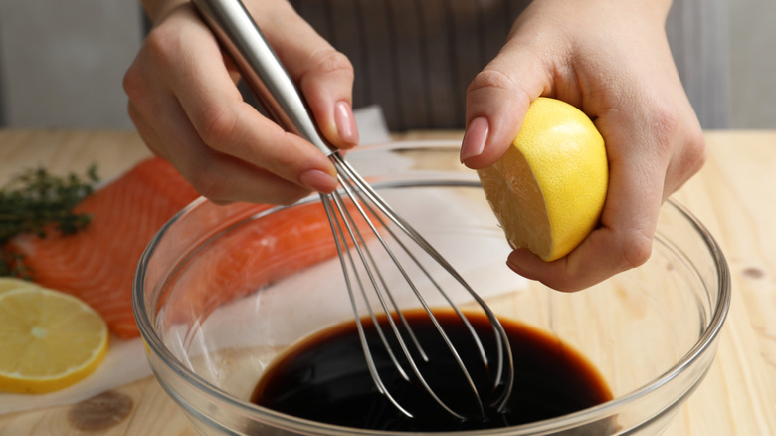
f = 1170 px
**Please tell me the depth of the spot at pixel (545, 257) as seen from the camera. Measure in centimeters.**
47.8 cm

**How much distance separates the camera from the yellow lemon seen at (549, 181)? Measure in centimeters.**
45.1 cm

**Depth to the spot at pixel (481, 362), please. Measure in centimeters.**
52.3 cm

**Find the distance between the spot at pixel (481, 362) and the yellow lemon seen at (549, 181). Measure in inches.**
4.3 in

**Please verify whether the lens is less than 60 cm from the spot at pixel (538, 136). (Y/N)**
Y

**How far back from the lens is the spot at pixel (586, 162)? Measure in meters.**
0.458 m

